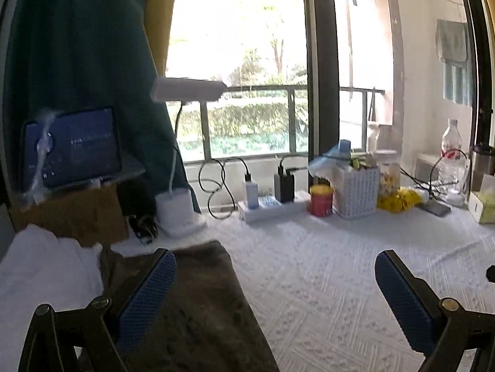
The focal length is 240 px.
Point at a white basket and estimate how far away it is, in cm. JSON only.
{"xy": [355, 197], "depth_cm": 52.5}
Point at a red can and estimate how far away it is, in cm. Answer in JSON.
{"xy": [320, 192], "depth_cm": 55.1}
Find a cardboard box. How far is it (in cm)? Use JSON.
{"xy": [88, 215], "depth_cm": 36.7}
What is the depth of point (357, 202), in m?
0.530
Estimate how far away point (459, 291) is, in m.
0.269
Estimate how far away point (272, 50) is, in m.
1.773
